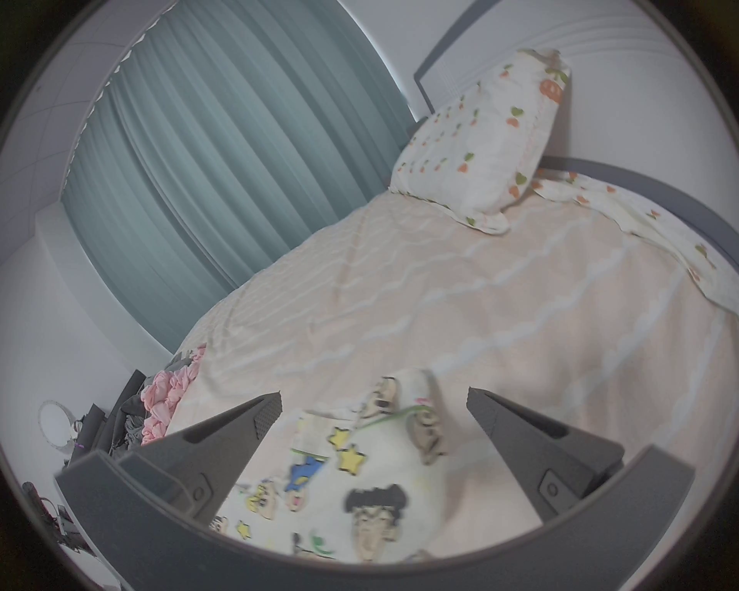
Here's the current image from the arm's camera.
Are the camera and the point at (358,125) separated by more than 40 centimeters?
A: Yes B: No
A
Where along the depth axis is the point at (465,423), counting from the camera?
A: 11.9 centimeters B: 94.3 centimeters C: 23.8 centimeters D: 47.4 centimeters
A
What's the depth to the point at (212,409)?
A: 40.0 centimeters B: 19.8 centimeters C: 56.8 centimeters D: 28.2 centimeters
D
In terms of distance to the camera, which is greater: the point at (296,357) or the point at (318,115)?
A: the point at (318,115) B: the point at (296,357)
A
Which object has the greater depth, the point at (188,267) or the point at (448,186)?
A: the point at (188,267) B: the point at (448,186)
A
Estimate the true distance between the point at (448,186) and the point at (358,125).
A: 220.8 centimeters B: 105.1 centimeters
B
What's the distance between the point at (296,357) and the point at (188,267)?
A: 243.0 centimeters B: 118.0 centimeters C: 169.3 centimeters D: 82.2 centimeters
C
